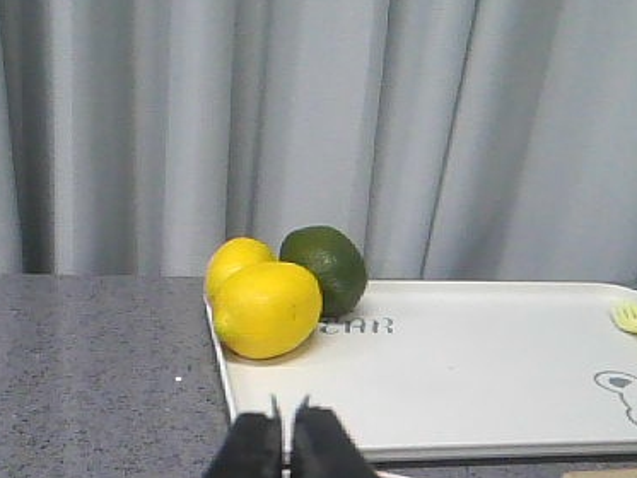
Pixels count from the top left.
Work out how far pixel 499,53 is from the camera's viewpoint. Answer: 73.6 cm
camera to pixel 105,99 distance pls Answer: 71.1 cm
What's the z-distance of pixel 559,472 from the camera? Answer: 46.9 cm
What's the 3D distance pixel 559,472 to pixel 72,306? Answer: 37.5 cm
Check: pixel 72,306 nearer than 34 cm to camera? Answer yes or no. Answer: No
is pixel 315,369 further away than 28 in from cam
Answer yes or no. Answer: No
